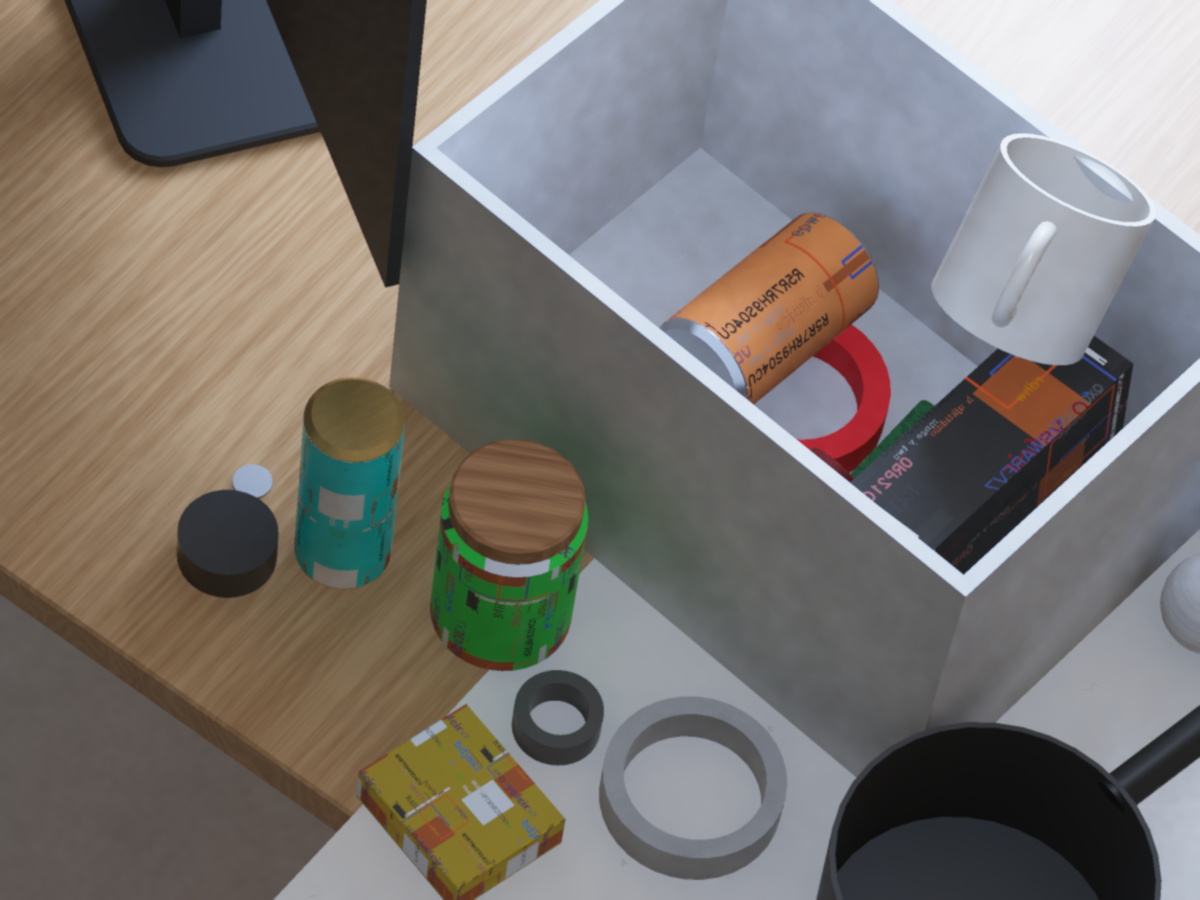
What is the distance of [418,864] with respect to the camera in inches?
92.81

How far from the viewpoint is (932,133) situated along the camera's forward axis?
8.089 feet

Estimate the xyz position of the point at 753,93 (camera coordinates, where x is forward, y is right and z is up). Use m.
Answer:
(2.567, 0.087, 0.202)

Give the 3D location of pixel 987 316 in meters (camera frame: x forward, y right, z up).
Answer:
(2.341, 0.201, 0.069)

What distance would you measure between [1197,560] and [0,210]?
704 mm

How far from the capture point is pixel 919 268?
255.4 centimetres

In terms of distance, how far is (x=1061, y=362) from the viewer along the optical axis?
235.8 cm

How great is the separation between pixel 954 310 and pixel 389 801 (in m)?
0.390

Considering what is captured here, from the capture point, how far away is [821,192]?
2.579 metres

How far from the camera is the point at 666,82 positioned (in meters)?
2.537

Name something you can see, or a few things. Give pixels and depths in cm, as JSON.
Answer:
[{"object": "mug", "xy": [1040, 252], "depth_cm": 229.1}, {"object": "box", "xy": [460, 807], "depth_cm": 235.4}]

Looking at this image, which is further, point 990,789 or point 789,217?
point 789,217

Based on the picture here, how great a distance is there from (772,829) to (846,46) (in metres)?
0.434

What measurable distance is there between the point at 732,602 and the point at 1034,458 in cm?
17.8

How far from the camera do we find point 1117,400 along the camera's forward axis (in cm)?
241.5

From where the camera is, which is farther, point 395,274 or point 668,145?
point 668,145

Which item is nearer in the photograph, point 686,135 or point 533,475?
point 533,475

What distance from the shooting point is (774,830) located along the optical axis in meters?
2.386
